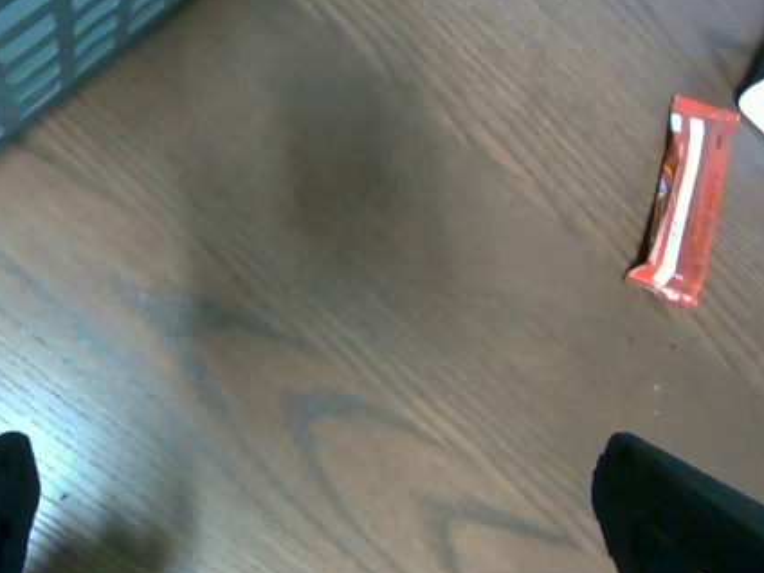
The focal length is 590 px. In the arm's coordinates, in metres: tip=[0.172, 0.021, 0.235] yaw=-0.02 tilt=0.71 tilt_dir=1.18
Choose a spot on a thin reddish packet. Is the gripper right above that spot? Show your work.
Thin reddish packet: at (671, 274)
Going straight down, the gripper lands at: (176, 400)
Error right in the image ≈ 0.359 m
Error up in the image ≈ 0.091 m
Image right, in the arm's axes = (cos(yaw), sin(yaw)) = (cos(-0.02), sin(-0.02)) = (1.000, -0.020)
Image up, in the arm's axes = (-sin(yaw), cos(yaw)) = (0.020, 1.000)
Move = error right × image right + error up × image up = 0.359 × (1.000, -0.020) + 0.091 × (0.020, 1.000) = (0.361, 0.084) m
Goal = tip + move = (0.172, 0.021) + (0.361, 0.084) = (0.533, 0.105) m
Distance to move = √(0.361² + 0.084²) = 0.371 m
Lined up (within 0.02 m)? 0.371 ≥ 0.02, so no
